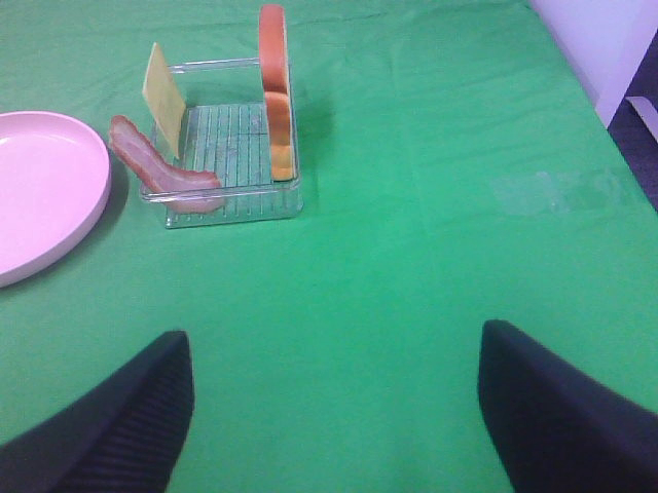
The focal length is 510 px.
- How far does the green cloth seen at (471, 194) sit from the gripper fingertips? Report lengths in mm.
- around 381 millimetres
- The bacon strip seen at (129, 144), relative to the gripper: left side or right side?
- left
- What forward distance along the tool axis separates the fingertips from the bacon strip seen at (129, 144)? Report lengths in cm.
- around 31.3 centimetres
